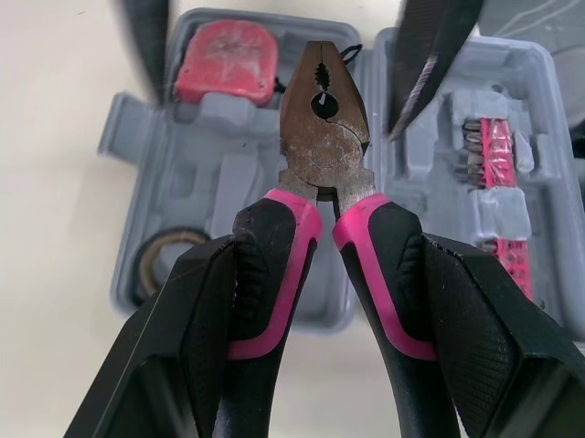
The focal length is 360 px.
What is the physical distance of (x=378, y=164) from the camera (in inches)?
7.96

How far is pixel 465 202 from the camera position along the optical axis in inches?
8.26

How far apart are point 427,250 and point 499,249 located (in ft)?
0.428

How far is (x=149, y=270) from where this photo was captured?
18.2cm

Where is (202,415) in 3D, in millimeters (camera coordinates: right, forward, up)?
(-17, 64, -36)

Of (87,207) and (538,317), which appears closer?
(538,317)

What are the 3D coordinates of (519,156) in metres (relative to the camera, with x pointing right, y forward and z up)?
(0.135, 0.215, 0.036)

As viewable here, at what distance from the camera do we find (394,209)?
9.1 cm

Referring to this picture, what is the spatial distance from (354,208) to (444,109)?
0.169 m

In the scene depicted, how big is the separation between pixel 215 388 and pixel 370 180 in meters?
0.064

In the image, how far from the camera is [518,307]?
61 millimetres

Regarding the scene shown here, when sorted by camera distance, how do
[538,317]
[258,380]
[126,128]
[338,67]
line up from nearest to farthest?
1. [538,317]
2. [258,380]
3. [338,67]
4. [126,128]

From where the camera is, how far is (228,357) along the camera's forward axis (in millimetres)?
77

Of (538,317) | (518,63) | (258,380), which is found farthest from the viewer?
(518,63)

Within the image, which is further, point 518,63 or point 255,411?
point 518,63

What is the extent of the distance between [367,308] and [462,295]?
0.021 meters

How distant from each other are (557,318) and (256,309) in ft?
0.623

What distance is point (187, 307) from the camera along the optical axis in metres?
0.064

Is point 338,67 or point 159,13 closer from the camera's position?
point 159,13

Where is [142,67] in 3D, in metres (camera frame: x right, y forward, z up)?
(-0.044, 0.102, 0.043)

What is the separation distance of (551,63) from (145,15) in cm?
25.7

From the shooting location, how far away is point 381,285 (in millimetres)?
82

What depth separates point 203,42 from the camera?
8.85 inches
